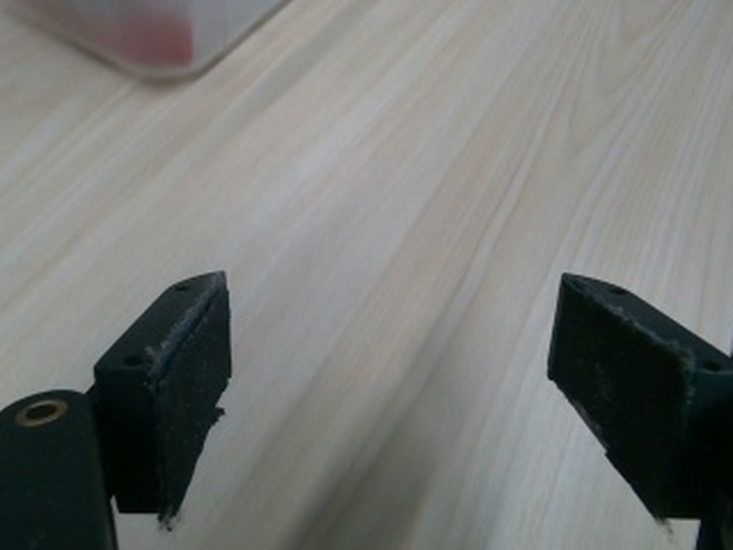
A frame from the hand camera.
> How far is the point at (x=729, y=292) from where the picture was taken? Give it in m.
0.169 m.
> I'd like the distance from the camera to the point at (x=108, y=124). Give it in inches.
6.8 in.
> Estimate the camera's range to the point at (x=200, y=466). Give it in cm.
12.4 cm.
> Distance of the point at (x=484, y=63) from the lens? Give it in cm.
21.3 cm.
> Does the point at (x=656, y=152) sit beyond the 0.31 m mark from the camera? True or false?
False.
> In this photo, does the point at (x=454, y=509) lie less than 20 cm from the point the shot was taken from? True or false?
True.
